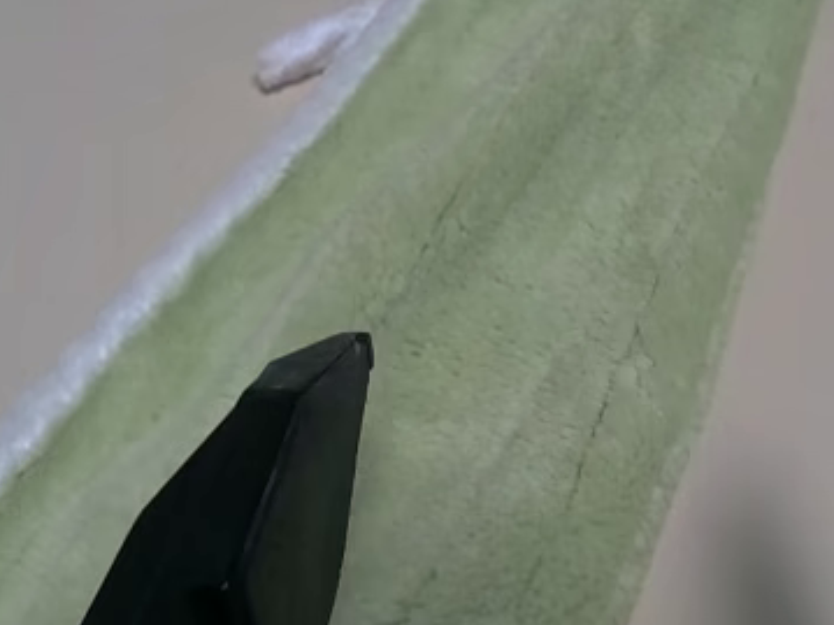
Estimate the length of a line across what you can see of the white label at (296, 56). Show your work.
Actual size: about 3.5 cm
Opposite edges: (253, 76), (368, 24)
Size in the image = sqrt((368 - 253)^2 + (76 - 24)^2) = 126 px
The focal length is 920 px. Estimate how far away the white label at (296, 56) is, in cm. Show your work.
Distance = focal length * actual size / size in the image = 920 * 3.5 / 126 = 25.6 cm
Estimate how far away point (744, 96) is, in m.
0.232
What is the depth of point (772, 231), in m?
0.212
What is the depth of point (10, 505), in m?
0.159
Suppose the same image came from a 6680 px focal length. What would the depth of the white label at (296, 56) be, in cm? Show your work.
Distance = focal length * actual size / size in the image = 6680 * 3.5 / 126 = 185.6 cm
